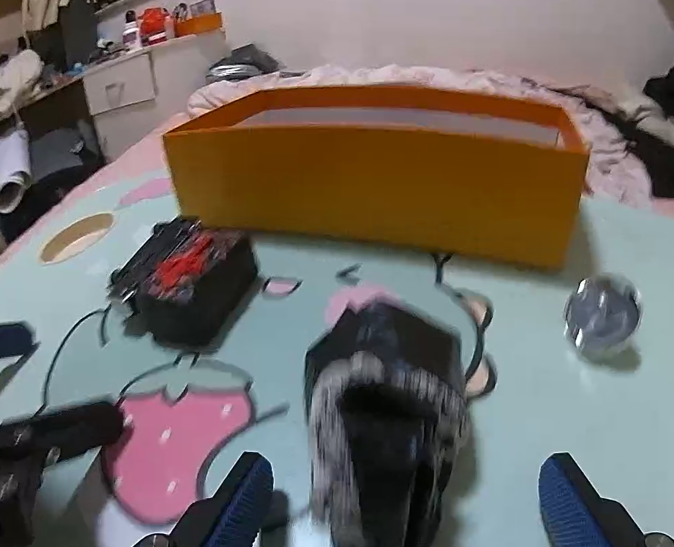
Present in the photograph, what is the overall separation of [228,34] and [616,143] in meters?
1.363

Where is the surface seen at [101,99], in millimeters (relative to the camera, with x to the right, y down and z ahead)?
(-875, -669, 1281)

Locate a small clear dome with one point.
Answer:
[602,316]

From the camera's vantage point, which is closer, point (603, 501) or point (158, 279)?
point (603, 501)

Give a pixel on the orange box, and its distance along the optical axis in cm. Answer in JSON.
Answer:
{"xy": [372, 186], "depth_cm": 20.3}

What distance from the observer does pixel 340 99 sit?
305 mm

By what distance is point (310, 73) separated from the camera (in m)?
0.874

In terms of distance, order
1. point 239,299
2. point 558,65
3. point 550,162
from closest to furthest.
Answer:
point 550,162, point 239,299, point 558,65

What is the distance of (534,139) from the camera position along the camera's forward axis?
0.852 ft

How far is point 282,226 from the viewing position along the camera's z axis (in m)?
0.239

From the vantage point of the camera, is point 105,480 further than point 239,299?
No

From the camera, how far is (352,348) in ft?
0.331

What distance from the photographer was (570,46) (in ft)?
3.374

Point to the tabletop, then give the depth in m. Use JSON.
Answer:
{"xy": [645, 438], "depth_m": 0.112}

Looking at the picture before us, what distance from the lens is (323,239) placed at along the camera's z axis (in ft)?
0.777

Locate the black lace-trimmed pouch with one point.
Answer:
(386, 411)

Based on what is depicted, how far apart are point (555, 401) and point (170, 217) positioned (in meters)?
0.271

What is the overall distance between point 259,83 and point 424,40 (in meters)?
0.535

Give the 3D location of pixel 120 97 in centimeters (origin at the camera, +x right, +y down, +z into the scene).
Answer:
(-76.7, -64.2, 125.1)

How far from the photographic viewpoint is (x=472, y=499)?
0.349 feet

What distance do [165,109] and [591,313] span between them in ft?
4.724
